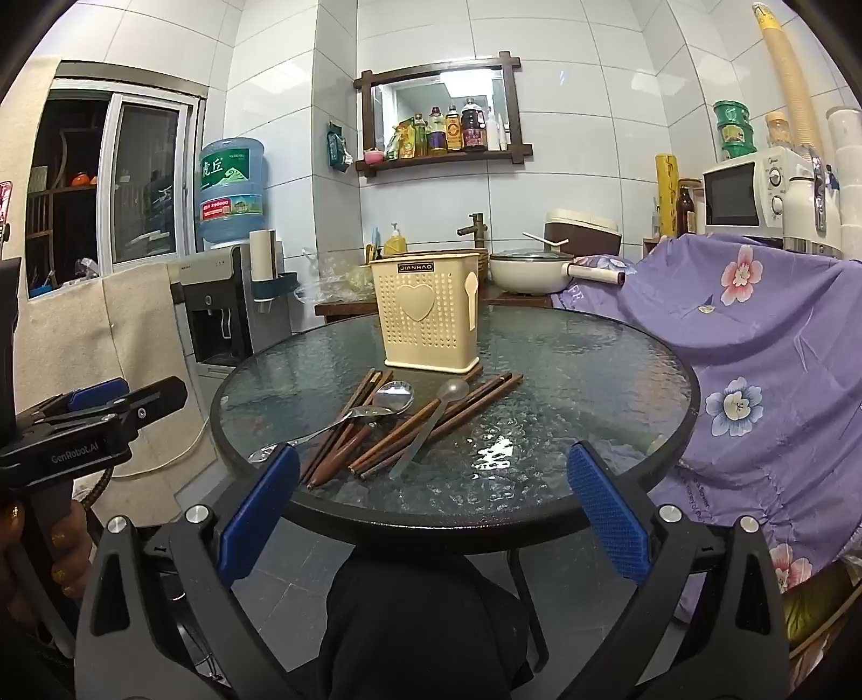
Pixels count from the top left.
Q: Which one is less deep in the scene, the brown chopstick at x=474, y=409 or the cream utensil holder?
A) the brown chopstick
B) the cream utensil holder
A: A
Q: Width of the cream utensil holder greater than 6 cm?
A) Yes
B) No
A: A
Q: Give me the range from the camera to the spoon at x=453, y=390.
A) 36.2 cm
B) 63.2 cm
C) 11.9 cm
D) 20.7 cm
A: A
